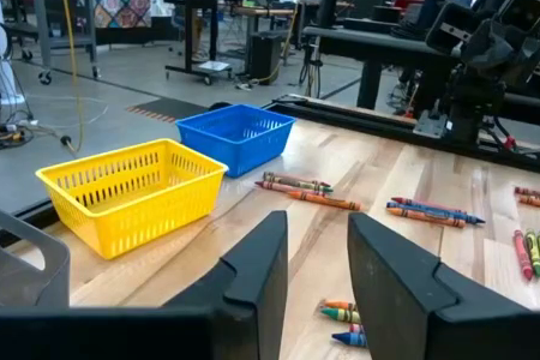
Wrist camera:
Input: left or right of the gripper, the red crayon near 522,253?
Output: right
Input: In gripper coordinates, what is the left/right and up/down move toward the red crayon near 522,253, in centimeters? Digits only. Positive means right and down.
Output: (24.4, 17.9)
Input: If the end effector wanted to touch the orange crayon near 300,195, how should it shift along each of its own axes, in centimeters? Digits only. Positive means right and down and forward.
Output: (0.9, 15.1, 34.8)
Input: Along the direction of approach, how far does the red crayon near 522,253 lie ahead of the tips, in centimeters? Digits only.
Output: 25.8
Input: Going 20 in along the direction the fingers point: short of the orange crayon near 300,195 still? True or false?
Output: false
